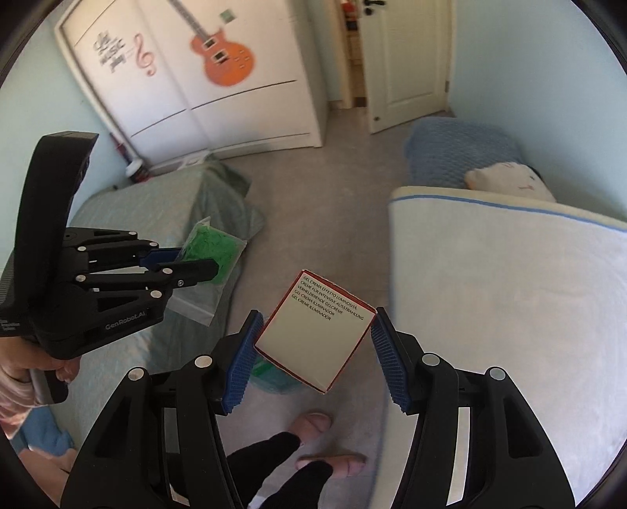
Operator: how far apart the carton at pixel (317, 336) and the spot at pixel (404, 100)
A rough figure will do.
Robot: roughly 177 centimetres
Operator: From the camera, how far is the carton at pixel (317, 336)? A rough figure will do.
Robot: roughly 10 centimetres
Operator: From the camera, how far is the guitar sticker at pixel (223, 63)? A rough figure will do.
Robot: roughly 97 centimetres
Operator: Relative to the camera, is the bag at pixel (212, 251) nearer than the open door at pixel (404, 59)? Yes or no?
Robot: yes
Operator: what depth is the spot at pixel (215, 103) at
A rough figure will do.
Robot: roughly 124 centimetres
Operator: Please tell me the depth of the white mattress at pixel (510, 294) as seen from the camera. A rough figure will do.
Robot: roughly 18 centimetres
